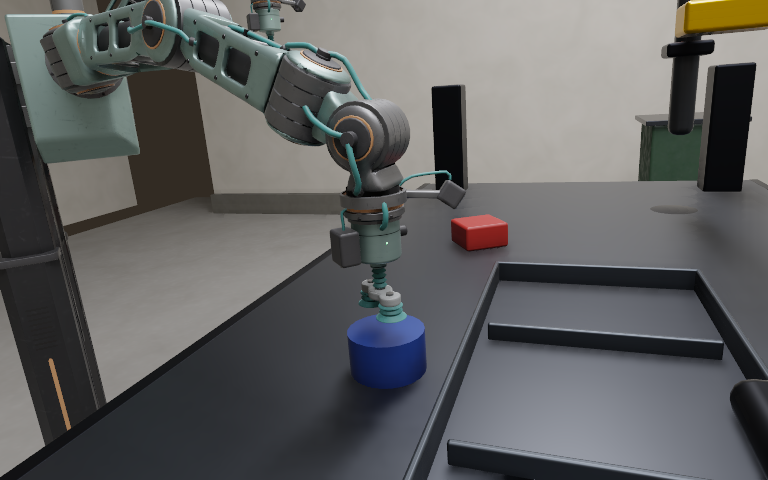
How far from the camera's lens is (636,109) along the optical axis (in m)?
4.37

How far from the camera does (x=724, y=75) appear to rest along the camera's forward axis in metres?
1.31

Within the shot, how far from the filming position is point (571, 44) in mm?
4398

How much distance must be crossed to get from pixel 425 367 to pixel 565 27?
4500mm

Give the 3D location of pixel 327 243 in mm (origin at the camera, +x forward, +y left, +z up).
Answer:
(4425, 482, -30)

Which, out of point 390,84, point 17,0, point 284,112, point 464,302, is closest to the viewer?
point 284,112

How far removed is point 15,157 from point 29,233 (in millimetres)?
154

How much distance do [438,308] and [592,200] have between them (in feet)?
2.65

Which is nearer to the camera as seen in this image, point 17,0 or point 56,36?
point 56,36

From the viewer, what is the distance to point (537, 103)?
4614 millimetres

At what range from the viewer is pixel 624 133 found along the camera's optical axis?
4.45 metres

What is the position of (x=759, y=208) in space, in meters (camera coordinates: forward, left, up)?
(1.190, -0.862, 0.072)

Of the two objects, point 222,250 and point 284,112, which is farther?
point 222,250

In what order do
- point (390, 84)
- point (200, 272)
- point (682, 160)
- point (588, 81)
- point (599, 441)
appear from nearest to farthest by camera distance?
point (599, 441)
point (682, 160)
point (200, 272)
point (588, 81)
point (390, 84)

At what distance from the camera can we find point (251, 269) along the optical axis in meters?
3.88

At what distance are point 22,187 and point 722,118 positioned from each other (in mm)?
1634

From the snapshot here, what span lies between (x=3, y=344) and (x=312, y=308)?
115.08 inches

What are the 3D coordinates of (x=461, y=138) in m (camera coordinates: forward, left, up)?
(1.570, -0.235, 0.307)

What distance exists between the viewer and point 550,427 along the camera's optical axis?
1.594ft

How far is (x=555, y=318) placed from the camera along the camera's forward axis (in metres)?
0.71

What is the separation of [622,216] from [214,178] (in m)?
5.42

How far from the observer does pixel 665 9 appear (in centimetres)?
411.3
